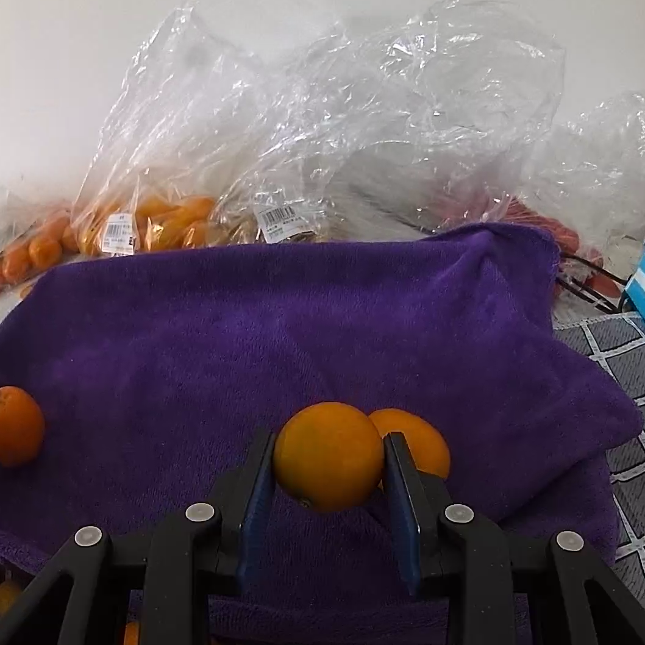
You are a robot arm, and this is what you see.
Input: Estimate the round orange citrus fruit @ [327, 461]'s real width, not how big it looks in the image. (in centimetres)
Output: 3.1 cm
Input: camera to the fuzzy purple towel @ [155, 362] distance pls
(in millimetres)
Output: 202 mm
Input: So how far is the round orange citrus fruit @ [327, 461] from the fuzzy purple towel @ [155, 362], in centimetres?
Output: 14.7 cm
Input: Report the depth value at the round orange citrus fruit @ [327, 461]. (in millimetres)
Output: 98 mm
